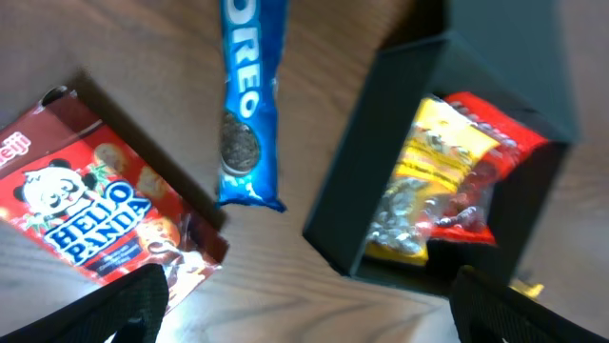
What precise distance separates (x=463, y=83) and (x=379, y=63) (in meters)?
0.073

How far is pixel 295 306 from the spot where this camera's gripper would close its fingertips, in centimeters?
22.5

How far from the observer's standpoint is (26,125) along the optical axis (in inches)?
6.09

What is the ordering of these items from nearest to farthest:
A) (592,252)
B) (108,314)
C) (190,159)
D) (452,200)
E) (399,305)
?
(108,314)
(190,159)
(452,200)
(399,305)
(592,252)

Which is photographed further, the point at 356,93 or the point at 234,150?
the point at 356,93

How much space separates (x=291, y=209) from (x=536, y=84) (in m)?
0.236

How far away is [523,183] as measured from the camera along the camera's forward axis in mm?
317

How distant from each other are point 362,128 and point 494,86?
0.361 ft

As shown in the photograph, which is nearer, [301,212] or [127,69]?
[127,69]

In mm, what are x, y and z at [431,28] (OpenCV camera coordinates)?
(117, -136, 290)

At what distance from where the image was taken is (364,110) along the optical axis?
263mm

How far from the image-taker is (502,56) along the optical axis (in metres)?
0.236

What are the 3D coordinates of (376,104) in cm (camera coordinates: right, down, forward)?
(5.6, -5.6, 25.2)

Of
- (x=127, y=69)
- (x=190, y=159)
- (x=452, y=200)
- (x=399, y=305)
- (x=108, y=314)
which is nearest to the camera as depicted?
(x=108, y=314)

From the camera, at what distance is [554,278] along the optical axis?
48.5cm

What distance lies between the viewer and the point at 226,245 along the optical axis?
231mm

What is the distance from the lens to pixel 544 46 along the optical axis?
0.291 metres

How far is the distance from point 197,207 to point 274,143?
0.082 meters

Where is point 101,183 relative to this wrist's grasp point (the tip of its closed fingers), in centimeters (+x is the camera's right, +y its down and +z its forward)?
(-11.6, -2.8, 7.8)

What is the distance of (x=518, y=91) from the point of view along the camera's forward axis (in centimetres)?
24.4

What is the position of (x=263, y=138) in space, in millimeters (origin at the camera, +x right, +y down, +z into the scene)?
(-29, -23, 206)

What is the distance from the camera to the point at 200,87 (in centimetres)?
22.2

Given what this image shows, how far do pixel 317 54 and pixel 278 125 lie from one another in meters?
0.066

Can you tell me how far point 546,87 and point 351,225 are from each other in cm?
22.0

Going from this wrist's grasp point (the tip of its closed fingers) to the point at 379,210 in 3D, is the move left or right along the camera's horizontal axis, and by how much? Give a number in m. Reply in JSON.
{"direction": "right", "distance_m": 0.049}

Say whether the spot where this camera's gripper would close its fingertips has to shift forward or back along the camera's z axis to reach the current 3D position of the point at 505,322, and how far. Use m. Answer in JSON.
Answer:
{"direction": "back", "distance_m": 0.027}

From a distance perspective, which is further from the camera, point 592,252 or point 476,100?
point 592,252
